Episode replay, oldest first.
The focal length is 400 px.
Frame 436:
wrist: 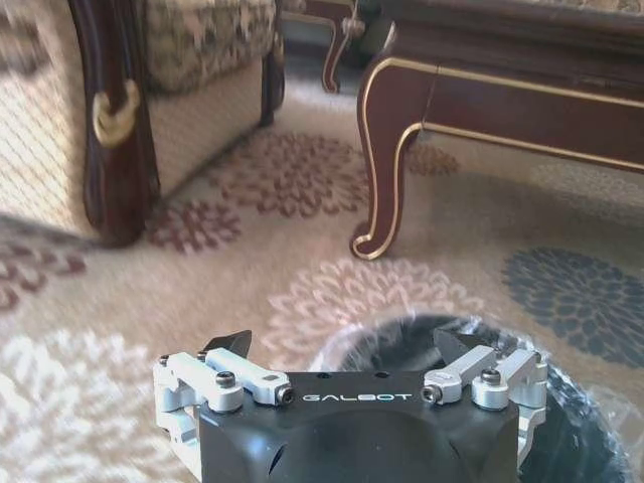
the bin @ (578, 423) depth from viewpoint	31.1cm
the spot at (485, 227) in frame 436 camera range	104.0cm
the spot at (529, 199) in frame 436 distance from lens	121.4cm
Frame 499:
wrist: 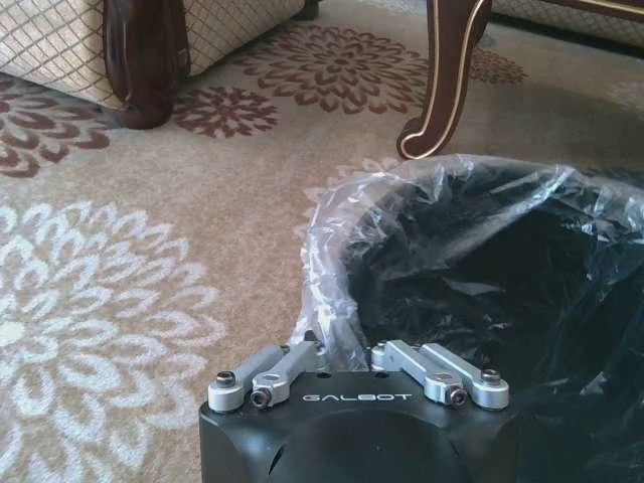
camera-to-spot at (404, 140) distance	75.2cm
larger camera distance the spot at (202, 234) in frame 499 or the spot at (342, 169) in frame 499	The spot at (342, 169) in frame 499
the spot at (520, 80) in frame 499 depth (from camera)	115.7cm
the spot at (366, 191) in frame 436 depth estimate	113.1cm
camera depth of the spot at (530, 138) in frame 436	65.4cm
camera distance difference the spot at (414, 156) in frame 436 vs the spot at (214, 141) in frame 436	33.3cm
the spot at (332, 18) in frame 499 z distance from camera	133.0cm
